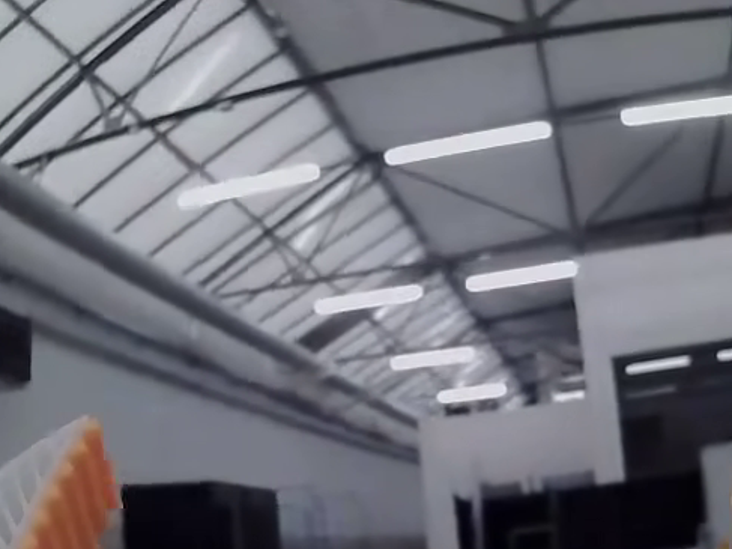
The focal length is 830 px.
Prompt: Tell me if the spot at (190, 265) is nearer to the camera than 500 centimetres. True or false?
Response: False

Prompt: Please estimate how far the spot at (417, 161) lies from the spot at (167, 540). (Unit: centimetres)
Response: 447.3 centimetres

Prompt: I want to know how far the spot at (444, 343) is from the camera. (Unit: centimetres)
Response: 1081.0 centimetres

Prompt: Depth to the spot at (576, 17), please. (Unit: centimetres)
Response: 622.3 centimetres

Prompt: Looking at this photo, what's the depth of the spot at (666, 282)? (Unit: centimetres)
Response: 759.6 centimetres

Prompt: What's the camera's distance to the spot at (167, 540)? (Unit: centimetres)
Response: 710.1 centimetres

